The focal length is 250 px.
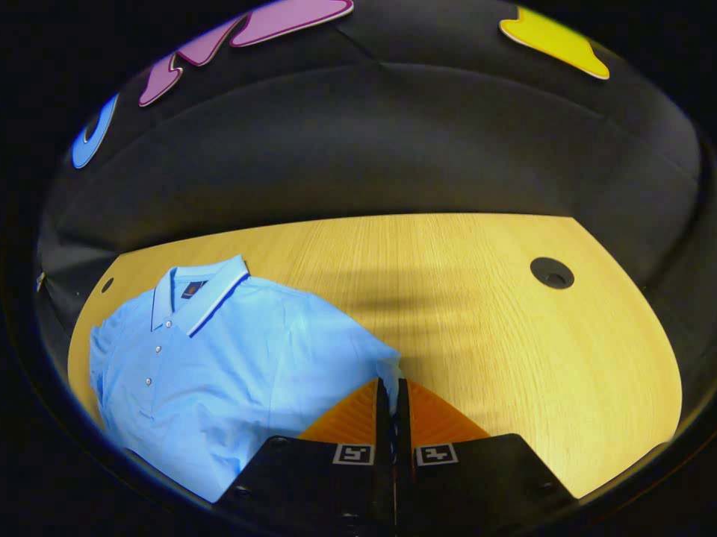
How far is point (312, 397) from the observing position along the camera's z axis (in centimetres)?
14.5

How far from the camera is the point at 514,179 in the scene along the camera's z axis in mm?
234

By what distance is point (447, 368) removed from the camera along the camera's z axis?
0.461 feet

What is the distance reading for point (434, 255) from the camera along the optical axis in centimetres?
23.9

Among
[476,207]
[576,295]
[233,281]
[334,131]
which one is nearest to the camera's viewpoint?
[576,295]

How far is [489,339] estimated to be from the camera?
15.0cm

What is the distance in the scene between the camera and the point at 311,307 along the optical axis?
21.0cm

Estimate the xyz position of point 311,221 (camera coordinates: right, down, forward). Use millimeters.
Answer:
(-70, -78, 337)

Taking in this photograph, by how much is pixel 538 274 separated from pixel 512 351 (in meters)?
0.108

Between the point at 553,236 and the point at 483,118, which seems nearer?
the point at 483,118

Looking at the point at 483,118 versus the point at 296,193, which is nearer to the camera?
the point at 483,118

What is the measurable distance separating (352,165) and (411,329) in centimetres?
20.8

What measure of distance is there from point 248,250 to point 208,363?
0.185m

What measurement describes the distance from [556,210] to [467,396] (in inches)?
12.97

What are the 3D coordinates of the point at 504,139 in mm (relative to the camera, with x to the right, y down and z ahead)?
(154, -166, 191)

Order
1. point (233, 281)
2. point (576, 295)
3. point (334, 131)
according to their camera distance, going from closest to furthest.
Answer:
1. point (576, 295)
2. point (334, 131)
3. point (233, 281)

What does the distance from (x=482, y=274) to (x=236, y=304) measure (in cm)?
25.3

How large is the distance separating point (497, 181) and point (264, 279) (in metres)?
0.309

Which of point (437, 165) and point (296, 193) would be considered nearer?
point (437, 165)

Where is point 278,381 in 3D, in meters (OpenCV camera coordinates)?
(-0.065, 0.098, 0.159)

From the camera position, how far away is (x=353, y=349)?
0.172 metres

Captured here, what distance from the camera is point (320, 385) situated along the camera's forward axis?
153mm

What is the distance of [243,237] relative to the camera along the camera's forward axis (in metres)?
0.344
